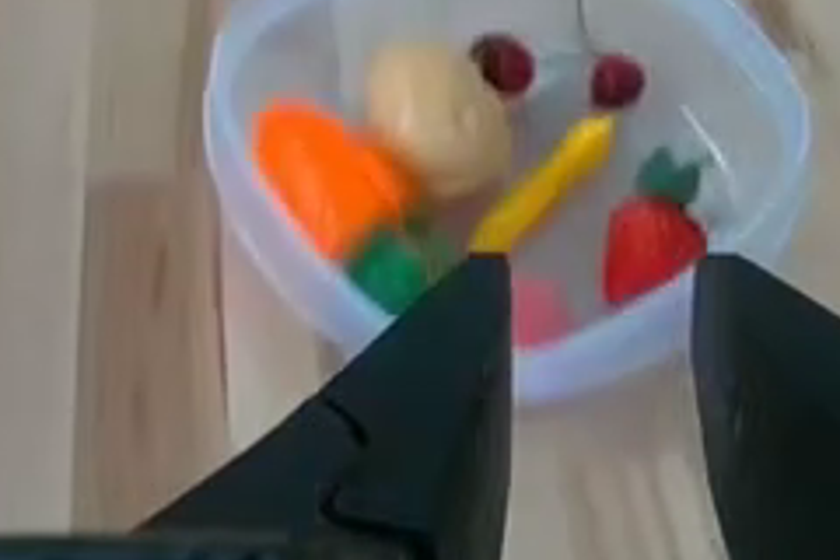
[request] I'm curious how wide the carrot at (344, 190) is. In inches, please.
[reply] 1.2 inches
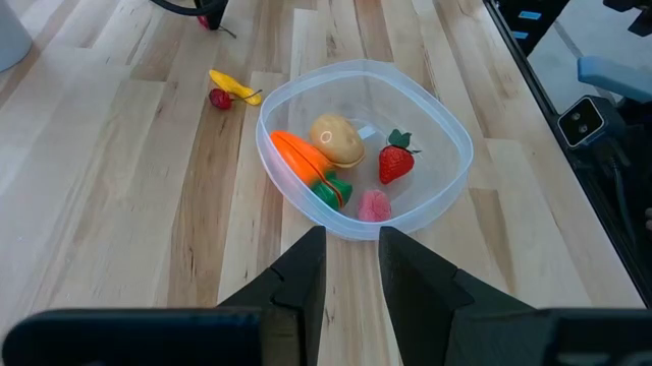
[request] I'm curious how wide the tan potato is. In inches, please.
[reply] 1.4 inches
